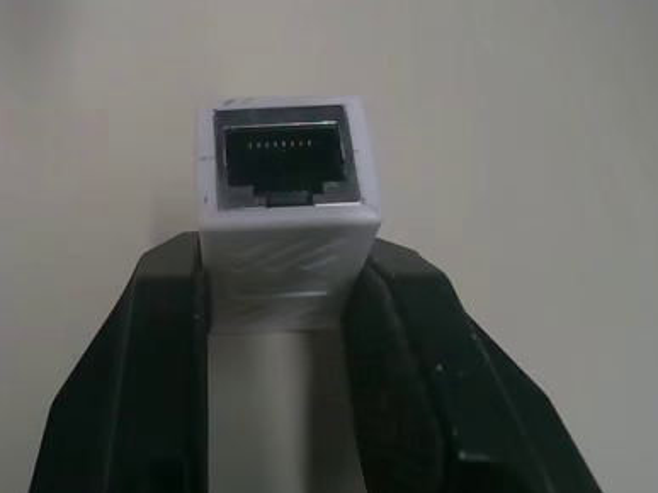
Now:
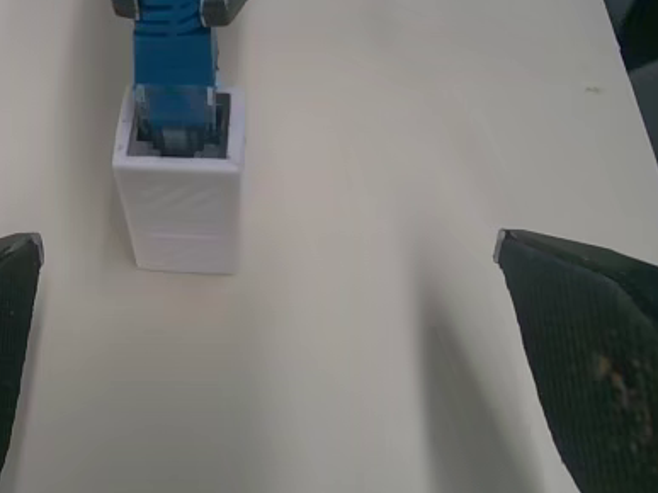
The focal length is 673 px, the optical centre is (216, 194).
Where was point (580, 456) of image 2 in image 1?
on the gripper
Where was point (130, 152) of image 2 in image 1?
moved
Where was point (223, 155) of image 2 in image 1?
moved
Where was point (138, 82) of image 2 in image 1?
moved
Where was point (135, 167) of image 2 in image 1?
moved
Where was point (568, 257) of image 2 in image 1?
on the gripper
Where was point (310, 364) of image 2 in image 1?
hidden
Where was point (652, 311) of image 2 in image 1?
on the gripper
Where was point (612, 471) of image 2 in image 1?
on the gripper
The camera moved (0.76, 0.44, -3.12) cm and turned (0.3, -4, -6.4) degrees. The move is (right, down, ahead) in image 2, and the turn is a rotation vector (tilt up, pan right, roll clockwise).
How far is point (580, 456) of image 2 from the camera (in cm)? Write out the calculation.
Match in image 1: it moves with the camera, so can't triangulate
Estimated depth ≈ 7.9 cm
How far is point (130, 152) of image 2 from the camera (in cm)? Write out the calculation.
Match in image 1: it moved, so can't triangulate
Estimated depth ≈ 10.5 cm
